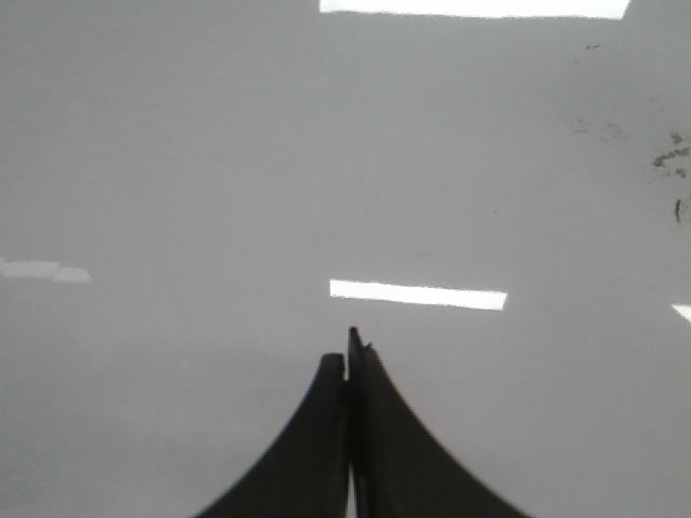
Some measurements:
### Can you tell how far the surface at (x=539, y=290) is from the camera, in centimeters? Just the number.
33.2

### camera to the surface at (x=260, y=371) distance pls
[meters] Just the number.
0.329

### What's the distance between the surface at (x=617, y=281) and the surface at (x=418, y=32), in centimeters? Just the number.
20.5

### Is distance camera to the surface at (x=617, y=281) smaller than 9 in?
no

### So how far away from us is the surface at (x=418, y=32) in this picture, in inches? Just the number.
14.1

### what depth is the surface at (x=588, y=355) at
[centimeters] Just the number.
32.6

